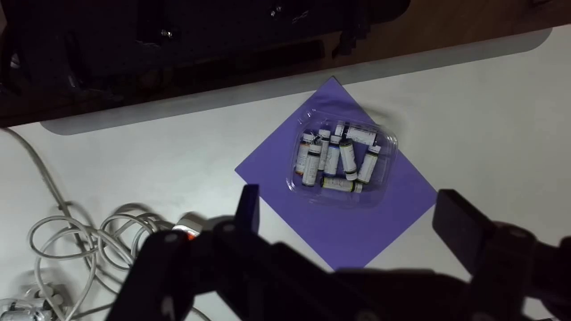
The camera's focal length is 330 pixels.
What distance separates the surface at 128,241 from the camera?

About 653 millimeters from the camera.

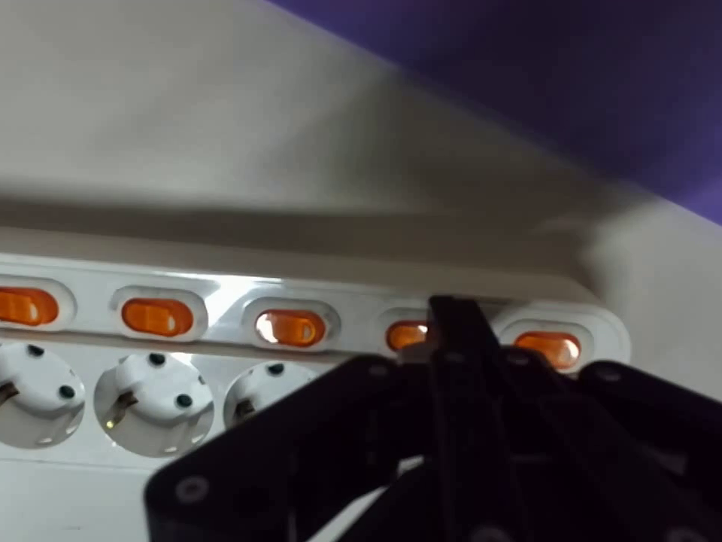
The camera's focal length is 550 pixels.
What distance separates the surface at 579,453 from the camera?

About 89 millimeters from the camera.

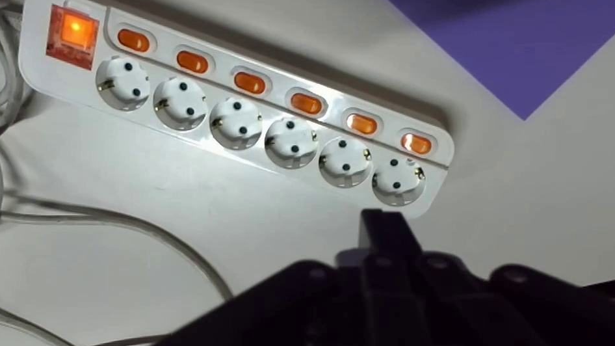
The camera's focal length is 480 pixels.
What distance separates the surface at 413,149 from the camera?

About 349 millimeters from the camera.

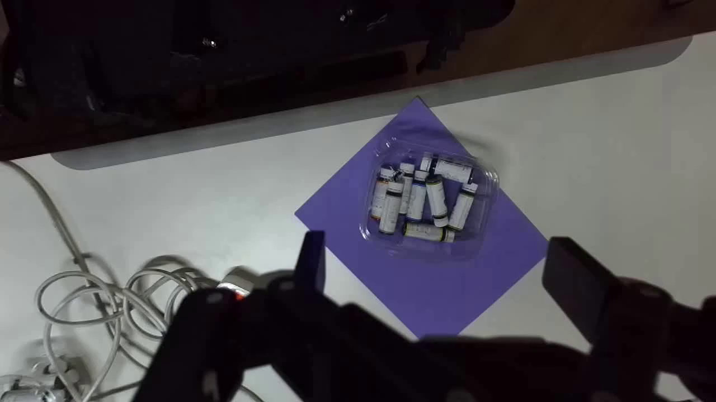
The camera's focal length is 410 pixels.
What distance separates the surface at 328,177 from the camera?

About 630 millimeters from the camera.

